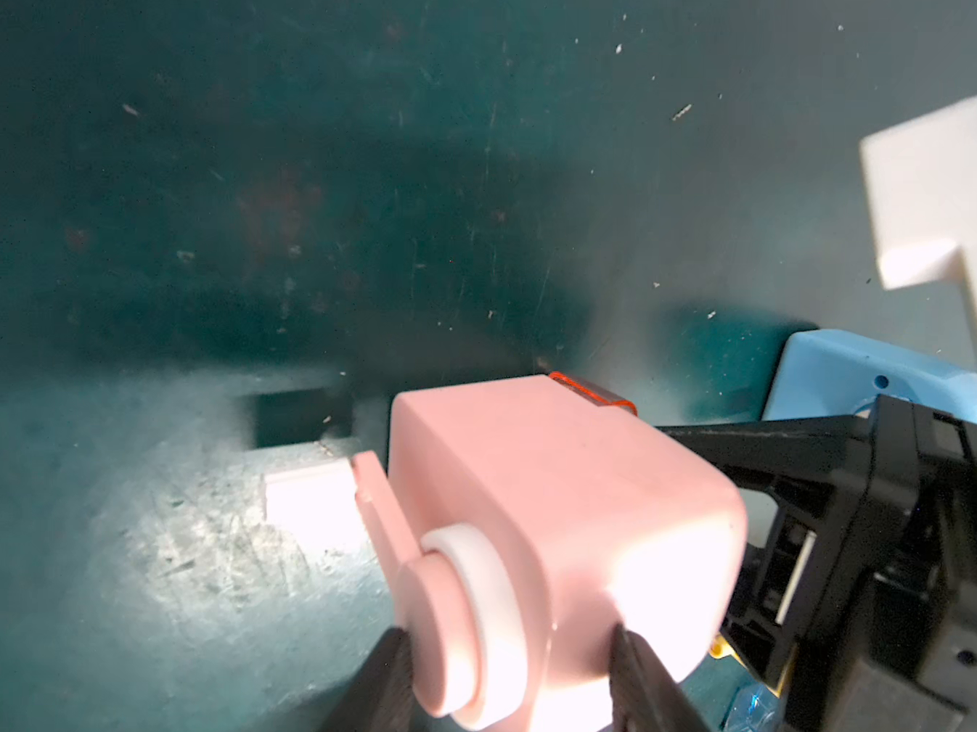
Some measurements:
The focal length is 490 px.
**Question:** On which side, left or right, of the fingers is the blue sharpener near 825,373?
A. right B. left
**Answer:** A

**Question:** Camera-to-blue sharpener near 825,373 range?
A. 0.158 m B. 0.079 m C. 0.112 m D. 0.224 m
**Answer:** D

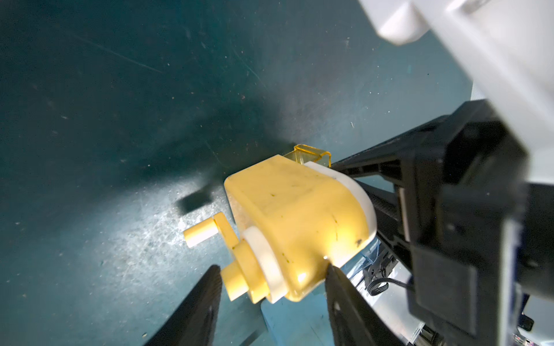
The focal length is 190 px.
**Question:** On which side, left or right, of the fingers is the yellow pencil sharpener near 299,209?
A. left B. right
**Answer:** B

**Question:** Camera-to-yellow pencil sharpener near 299,209 range?
A. 0.028 m B. 0.015 m C. 0.092 m D. 0.051 m
**Answer:** C

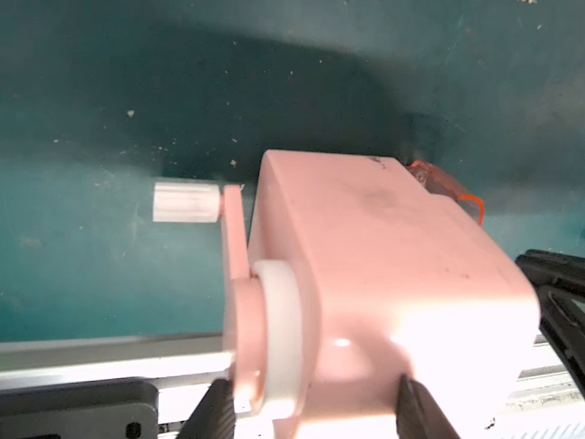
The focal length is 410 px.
**Question:** On which side, left or right, of the fingers is the pink pencil sharpener near 389,280?
A. right B. left
**Answer:** A

**Question:** Camera-to-pink pencil sharpener near 389,280 range?
A. 0.090 m B. 0.017 m C. 0.052 m D. 0.030 m
**Answer:** A

